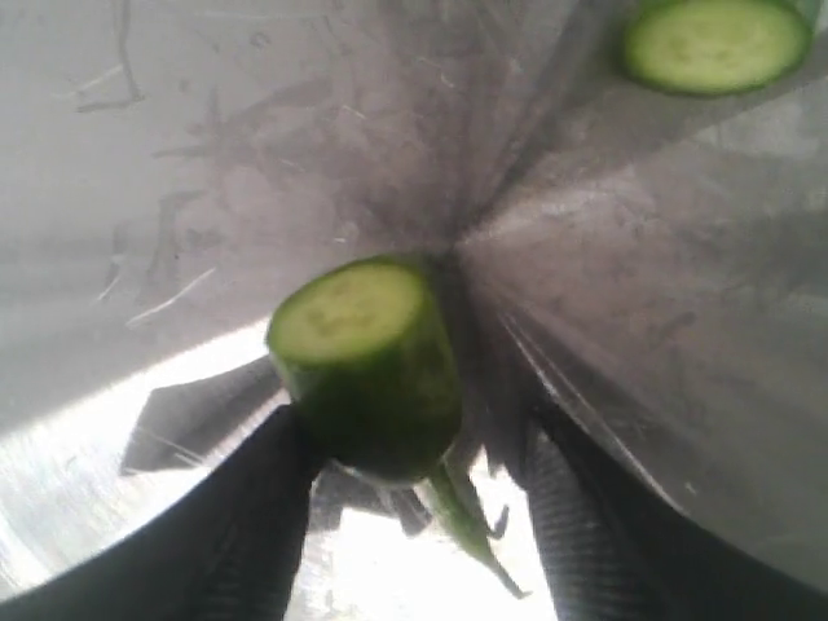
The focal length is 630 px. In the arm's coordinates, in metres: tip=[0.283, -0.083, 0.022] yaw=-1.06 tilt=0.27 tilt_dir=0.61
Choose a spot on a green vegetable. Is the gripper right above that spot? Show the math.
Green vegetable: at (369, 374)
Going straight down, the gripper lands at: (420, 451)
Gap right in the picture ≈ -0.007 m
Gap up in the picture ≈ 0.020 m
Picture right, in the arm's axes = (cos(yaw), sin(yaw)) = (cos(-1.06), sin(-1.06)) = (0.489, -0.872)
Picture up, in the arm's axes = (-sin(yaw), cos(yaw)) = (0.872, 0.489)
Move = gap right × picture right + gap up × picture up = -0.007 × (0.489, -0.872) + 0.020 × (0.872, 0.489) = (0.014, 0.016) m
Goal = tip + move = (0.283, -0.083) + (0.014, 0.016) = (0.297, -0.067) m
Distance to move = √(0.014² + 0.016²) = 0.021 m
Lined up (within 0.02 m)? 0.021 ≥ 0.02, so no
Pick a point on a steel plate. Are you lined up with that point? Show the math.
Steel plate: at (193, 155)
Going straight down, the gripper lands at: (420, 451)
Gap right in the picture ≈ -0.043 m
Gap up in the picture ≈ 0.056 m
Picture right, in the arm's axes = (cos(yaw), sin(yaw)) = (cos(-1.06), sin(-1.06)) = (0.489, -0.872)
Picture up, in the arm's axes = (-sin(yaw), cos(yaw)) = (0.872, 0.489)
Move = gap right × picture right + gap up × picture up = -0.043 × (0.489, -0.872) + 0.056 × (0.872, 0.489) = (0.028, 0.065) m
Goal = tip + move = (0.283, -0.083) + (0.028, 0.065) = (0.311, -0.018) m
Distance to move = √(0.028² + 0.065²) = 0.071 m
Lined up (within 0.02 m)? 0.071 ≥ 0.02, so no
